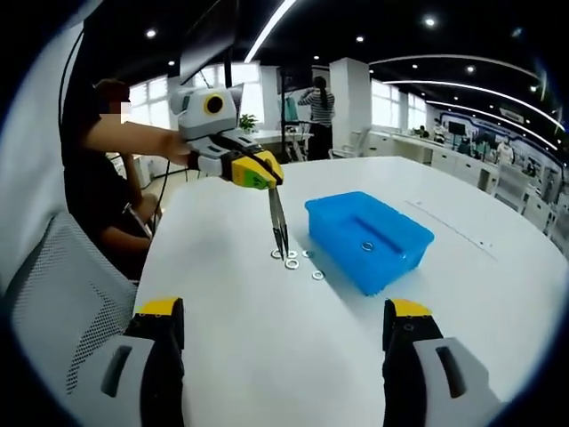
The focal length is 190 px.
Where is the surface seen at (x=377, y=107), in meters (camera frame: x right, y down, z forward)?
(2.570, -3.086, 4.150)

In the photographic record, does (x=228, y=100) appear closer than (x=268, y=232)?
Yes

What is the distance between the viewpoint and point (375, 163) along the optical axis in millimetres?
755

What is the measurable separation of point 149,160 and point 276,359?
4.525 meters

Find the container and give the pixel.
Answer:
(391, 259)

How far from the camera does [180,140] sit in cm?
22.1

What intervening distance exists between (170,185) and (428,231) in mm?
3618

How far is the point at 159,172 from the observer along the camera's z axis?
3.434 m

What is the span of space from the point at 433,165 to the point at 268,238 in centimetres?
266.7

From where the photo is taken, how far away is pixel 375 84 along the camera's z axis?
12.662 feet

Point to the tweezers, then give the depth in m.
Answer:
[278,219], 0.198 m

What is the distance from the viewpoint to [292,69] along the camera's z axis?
144.1 cm

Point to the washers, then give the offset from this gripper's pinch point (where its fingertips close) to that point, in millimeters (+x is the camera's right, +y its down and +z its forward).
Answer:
(292, 262), offset (4, 0, 123)

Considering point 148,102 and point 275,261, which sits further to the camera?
point 148,102

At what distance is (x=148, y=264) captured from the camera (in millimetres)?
238

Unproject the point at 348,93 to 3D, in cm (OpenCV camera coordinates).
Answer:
(133.6, -261.1, 318.8)

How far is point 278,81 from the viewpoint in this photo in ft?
5.437

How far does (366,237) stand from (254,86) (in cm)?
447.4

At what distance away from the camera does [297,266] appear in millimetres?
242

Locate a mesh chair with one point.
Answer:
[53,293]

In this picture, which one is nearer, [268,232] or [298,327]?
[298,327]
